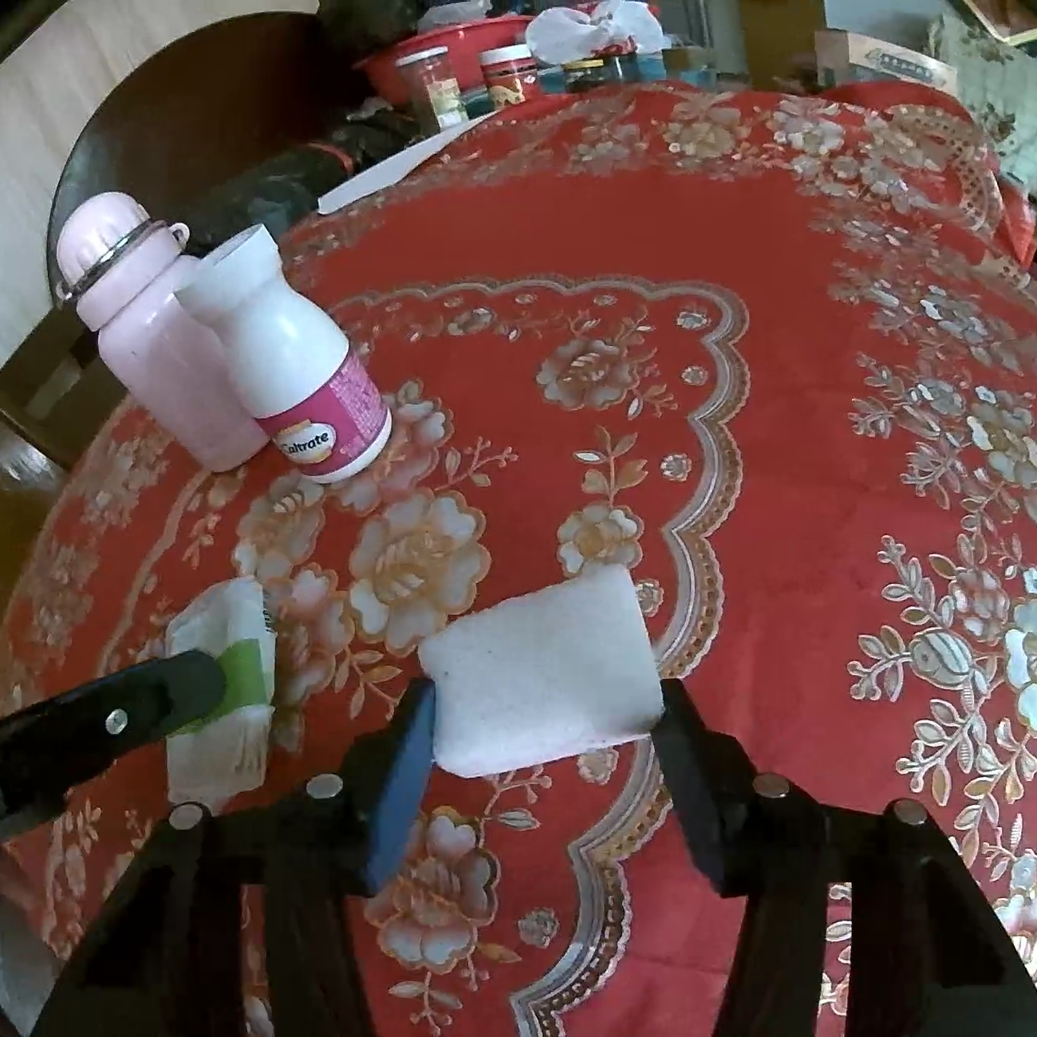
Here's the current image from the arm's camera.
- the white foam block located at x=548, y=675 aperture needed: 5 cm
